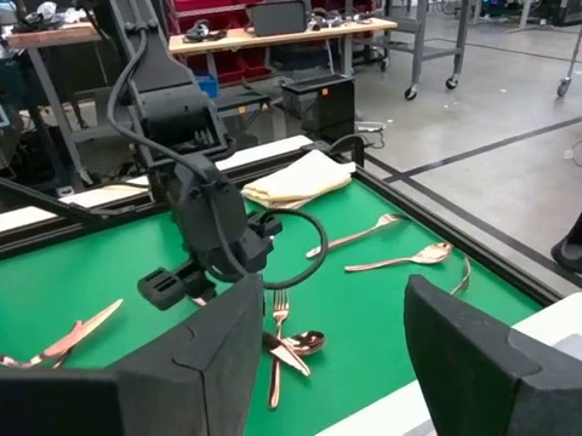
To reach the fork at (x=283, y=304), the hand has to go left.
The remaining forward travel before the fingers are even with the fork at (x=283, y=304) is 362 mm.
